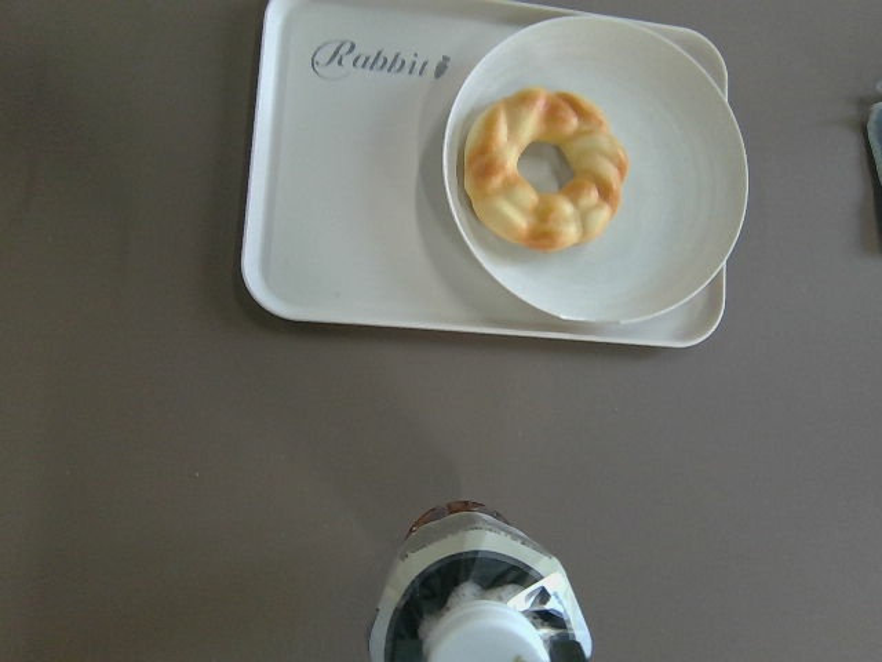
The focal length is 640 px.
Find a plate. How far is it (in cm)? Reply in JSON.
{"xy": [671, 235], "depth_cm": 42.2}
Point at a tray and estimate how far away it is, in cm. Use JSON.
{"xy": [353, 242], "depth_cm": 39.4}
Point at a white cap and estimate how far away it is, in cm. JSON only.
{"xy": [483, 630], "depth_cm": 17.9}
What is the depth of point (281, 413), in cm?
38.0
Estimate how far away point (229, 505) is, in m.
0.371
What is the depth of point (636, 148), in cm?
42.7
